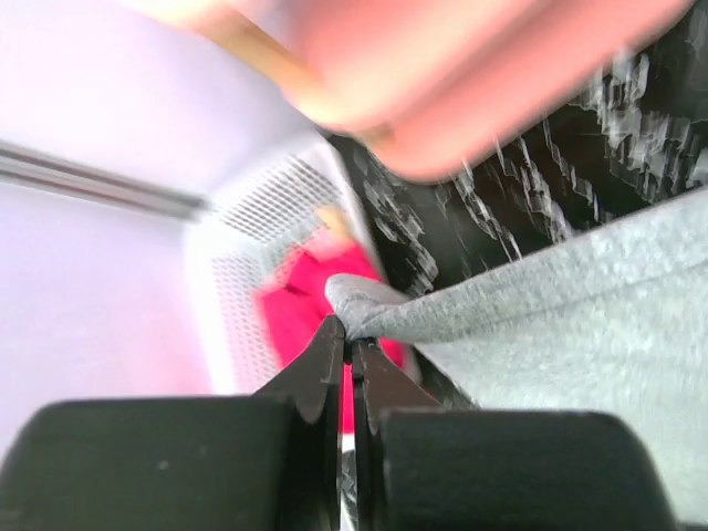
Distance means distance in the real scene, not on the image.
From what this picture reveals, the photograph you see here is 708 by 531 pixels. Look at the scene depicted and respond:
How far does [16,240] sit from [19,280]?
46 millimetres

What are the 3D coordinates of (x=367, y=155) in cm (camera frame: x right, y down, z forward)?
(1.6, -15.4, 58.3)

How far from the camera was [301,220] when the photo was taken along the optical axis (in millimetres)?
609

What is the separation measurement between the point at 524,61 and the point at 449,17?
0.576ft

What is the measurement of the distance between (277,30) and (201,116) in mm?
172

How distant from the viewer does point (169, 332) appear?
1.740 ft

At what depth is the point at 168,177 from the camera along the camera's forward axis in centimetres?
59.4

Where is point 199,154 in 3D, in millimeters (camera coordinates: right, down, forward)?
(-210, -156, 579)

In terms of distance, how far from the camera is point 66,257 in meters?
0.469

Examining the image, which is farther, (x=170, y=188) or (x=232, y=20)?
(x=170, y=188)

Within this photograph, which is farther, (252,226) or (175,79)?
(252,226)

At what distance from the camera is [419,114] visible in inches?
20.26

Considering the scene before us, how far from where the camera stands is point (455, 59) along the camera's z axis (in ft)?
1.087

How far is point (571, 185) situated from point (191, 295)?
486 mm

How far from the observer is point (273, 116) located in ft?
1.890

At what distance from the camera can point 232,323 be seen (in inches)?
23.13

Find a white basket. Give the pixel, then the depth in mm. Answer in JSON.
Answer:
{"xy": [238, 300], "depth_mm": 610}
